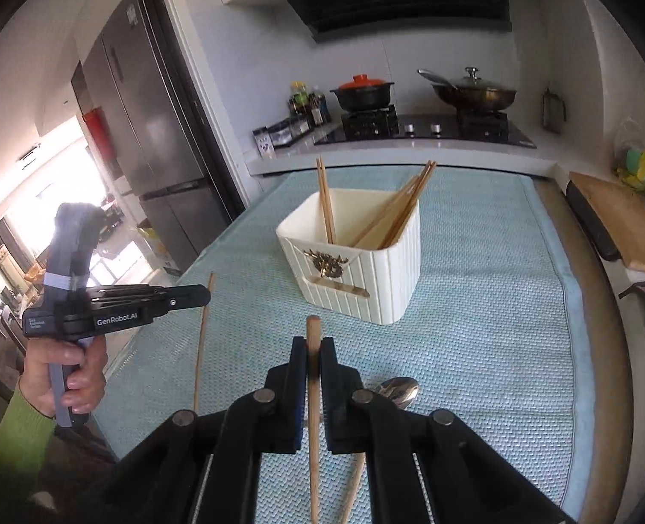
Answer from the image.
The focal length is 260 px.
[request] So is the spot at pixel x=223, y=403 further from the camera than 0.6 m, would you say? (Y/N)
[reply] N
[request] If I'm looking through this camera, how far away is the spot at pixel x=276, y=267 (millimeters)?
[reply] It's 490 mm away.
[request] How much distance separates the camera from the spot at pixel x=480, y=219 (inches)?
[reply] I'd estimate 18.0 in.
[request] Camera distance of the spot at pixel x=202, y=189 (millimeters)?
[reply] 1020 mm from the camera.
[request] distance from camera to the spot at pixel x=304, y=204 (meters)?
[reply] Close to 0.361 m.
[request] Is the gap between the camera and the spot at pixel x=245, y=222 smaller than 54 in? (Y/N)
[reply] Y
